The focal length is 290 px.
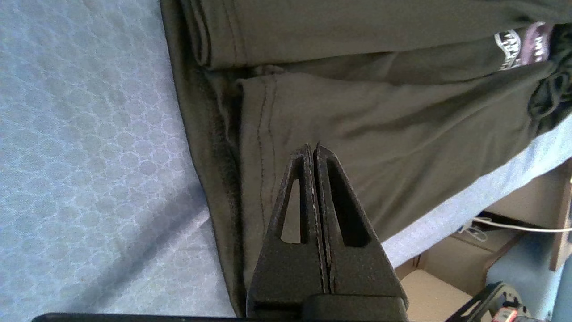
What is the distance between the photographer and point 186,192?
13.9 centimetres

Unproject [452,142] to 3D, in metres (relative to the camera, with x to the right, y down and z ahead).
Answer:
(0.152, -0.017, 0.262)

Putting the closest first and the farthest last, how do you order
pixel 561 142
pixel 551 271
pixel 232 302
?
1. pixel 232 302
2. pixel 561 142
3. pixel 551 271

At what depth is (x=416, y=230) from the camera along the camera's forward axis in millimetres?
273

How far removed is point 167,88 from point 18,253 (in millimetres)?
86

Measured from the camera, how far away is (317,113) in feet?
0.540

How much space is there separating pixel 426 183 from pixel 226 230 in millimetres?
177

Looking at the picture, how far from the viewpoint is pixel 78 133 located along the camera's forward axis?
0.111m

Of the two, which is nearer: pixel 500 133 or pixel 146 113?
pixel 146 113

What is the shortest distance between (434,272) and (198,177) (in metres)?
1.369

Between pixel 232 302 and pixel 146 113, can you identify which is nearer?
pixel 146 113

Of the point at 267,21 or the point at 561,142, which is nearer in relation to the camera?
the point at 267,21

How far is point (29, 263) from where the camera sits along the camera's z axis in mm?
113

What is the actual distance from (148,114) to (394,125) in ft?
0.519

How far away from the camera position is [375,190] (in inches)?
8.39

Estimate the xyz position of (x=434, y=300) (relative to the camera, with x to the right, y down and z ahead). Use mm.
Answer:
(568, 531, 1099)

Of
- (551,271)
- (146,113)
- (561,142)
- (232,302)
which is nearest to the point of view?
(146,113)

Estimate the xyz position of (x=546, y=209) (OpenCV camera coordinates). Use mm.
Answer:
(816, 148, 898)

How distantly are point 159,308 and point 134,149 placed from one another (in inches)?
3.38

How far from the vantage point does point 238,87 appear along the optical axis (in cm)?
14.1

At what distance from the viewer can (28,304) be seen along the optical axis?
0.379 feet

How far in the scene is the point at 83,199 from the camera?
4.59 inches

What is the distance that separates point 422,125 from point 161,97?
18.2 centimetres
